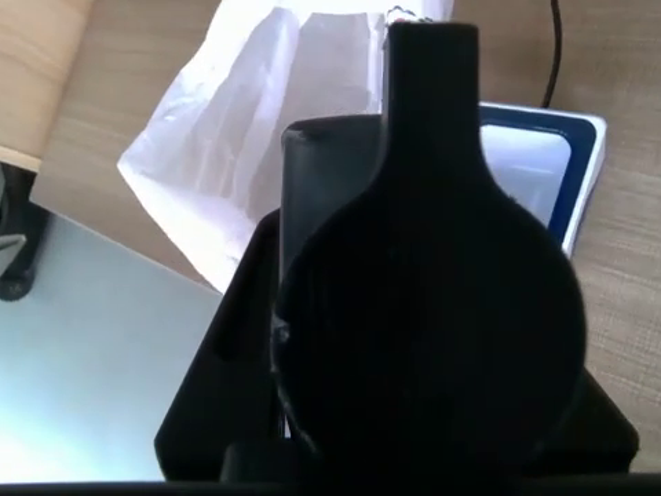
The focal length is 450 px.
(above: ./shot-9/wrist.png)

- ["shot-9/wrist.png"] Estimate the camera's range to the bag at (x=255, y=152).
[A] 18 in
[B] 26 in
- A
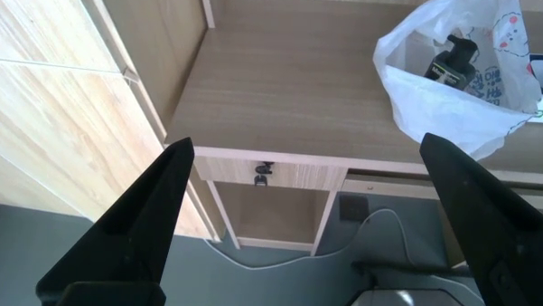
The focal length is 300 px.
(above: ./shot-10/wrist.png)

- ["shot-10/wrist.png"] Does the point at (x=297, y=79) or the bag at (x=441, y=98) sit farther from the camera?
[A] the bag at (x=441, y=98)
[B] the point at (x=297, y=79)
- B
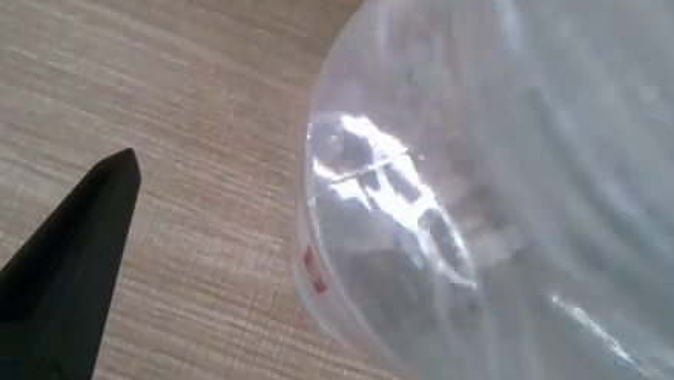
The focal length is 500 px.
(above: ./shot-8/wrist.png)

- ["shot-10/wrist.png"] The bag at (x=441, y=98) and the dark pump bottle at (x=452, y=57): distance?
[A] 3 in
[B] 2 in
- A
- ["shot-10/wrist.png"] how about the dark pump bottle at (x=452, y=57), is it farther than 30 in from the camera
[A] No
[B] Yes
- A
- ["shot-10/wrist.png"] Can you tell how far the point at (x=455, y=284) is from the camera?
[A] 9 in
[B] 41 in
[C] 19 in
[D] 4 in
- B
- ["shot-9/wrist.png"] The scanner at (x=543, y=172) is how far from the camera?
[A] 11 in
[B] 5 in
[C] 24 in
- A
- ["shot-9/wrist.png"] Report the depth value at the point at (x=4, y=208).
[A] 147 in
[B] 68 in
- B
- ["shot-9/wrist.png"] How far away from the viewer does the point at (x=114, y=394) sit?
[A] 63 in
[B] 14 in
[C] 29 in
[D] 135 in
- A
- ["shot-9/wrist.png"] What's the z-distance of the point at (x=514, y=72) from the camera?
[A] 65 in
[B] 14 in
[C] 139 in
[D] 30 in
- B
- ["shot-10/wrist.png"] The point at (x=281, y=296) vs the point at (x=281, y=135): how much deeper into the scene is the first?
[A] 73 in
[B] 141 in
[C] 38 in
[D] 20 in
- D
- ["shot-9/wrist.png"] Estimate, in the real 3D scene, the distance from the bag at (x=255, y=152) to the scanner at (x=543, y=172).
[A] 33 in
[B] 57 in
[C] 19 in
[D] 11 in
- D
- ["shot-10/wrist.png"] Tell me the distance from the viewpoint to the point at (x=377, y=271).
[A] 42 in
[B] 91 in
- A
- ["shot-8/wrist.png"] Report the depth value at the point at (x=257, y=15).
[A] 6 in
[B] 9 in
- B
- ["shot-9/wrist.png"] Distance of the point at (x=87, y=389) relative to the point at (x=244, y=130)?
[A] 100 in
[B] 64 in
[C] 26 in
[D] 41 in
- B
